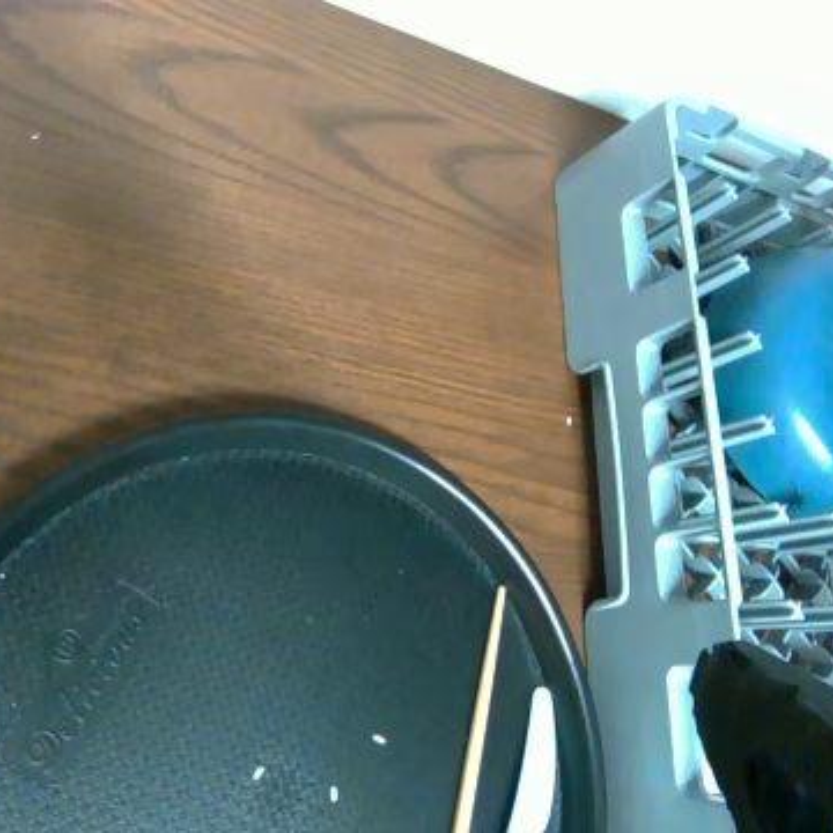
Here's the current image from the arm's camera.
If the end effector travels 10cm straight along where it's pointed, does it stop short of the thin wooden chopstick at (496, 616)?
yep
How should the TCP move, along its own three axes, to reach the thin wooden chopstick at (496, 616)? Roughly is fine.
right: 3in; down: 8in; forward: 10in
